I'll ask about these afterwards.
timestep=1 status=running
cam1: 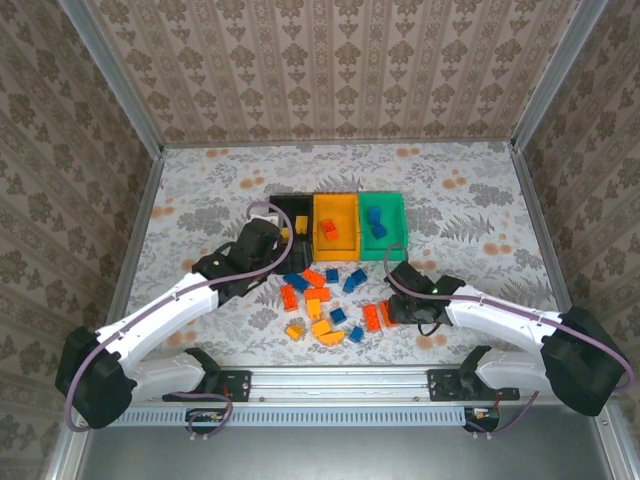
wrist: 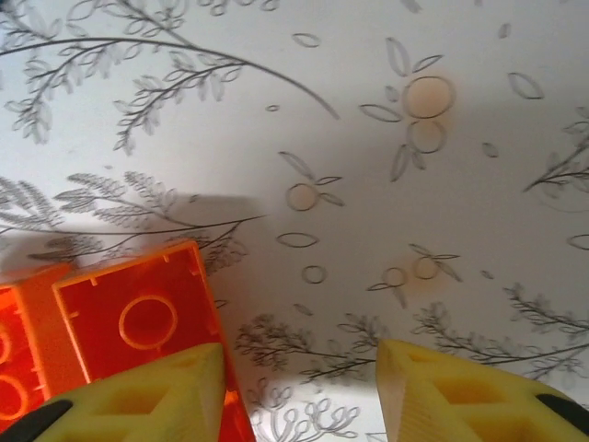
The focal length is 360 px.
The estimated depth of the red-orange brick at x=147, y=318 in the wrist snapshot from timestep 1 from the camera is 10 cm.
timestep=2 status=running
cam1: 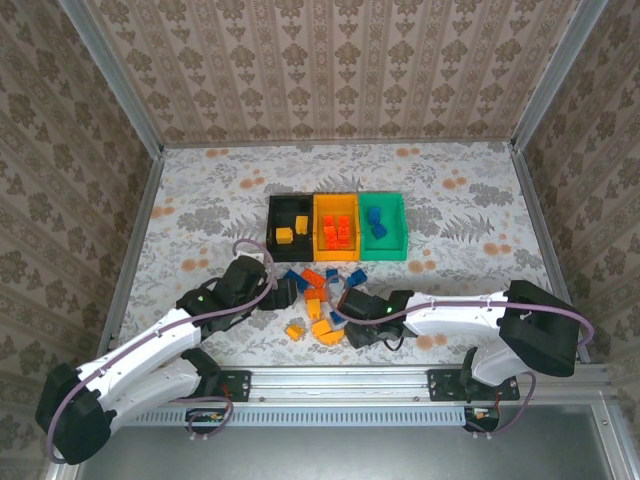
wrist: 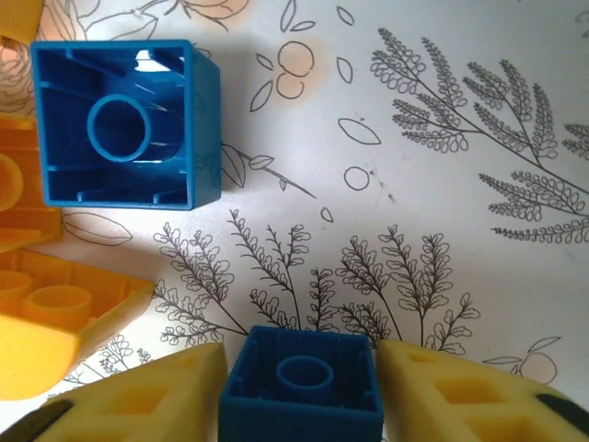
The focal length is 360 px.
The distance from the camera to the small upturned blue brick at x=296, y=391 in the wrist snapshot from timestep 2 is 7 cm.
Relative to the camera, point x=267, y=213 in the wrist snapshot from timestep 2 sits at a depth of 9 cm.
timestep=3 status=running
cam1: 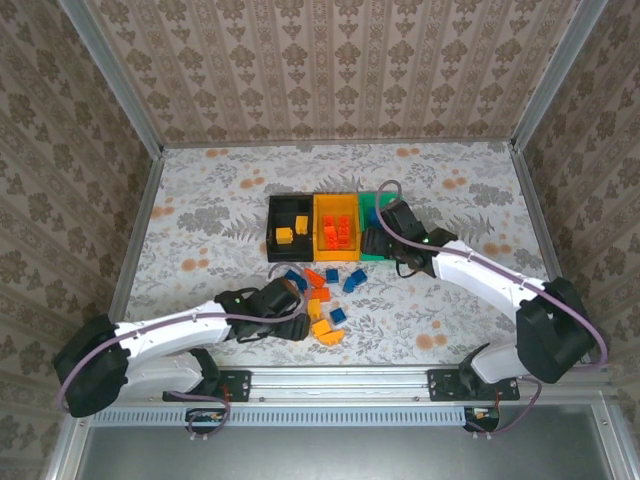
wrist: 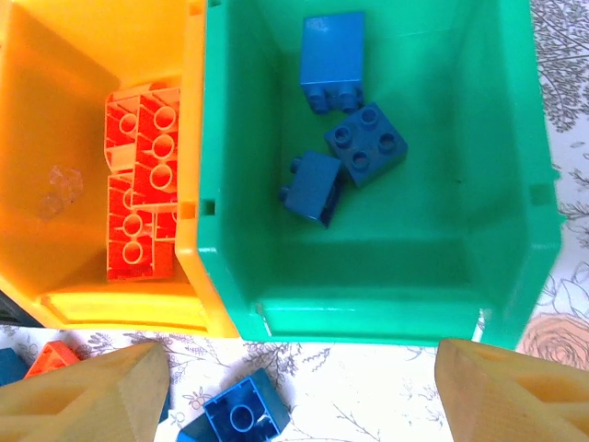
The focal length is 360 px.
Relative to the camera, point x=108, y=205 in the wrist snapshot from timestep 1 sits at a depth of 11 cm.
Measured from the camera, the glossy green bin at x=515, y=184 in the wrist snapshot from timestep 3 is 12 cm away.
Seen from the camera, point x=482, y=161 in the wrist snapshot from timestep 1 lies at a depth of 9 cm.
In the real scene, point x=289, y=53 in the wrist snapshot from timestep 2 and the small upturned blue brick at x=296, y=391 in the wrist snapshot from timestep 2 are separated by 8 cm, point to point.
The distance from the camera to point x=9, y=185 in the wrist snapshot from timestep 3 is 18 cm.
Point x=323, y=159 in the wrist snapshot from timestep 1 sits 10 cm from the camera.
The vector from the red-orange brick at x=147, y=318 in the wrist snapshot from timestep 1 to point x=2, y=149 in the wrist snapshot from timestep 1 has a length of 7 cm.
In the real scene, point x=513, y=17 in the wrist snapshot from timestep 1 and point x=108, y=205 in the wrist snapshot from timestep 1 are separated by 12 cm, point to point.
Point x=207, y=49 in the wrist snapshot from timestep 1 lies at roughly 10 cm from the camera.
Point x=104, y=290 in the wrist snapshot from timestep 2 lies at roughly 9 cm from the camera.
